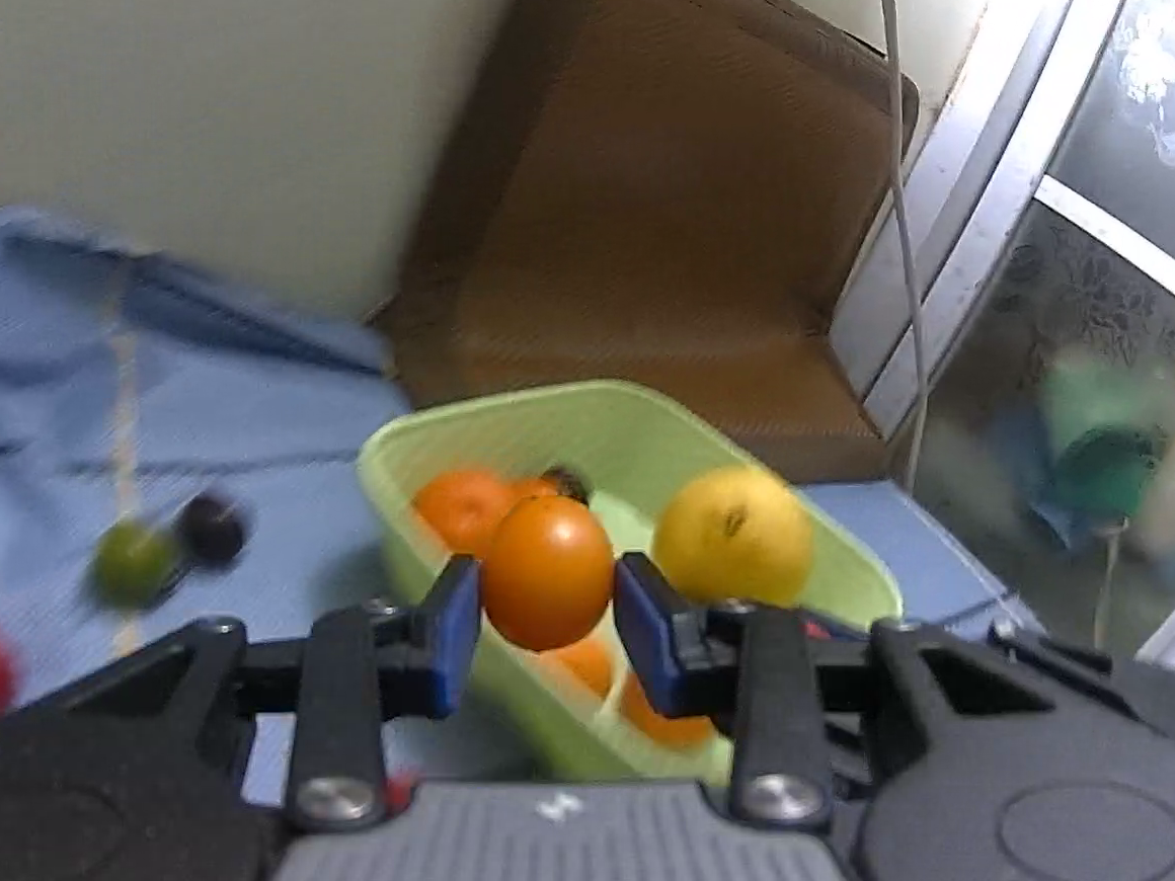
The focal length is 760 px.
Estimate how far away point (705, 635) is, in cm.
10.9
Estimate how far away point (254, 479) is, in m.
0.278
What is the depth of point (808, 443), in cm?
47.2
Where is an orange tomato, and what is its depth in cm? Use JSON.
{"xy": [548, 562], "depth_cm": 13.5}
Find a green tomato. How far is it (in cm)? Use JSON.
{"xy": [137, 558], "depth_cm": 20.3}
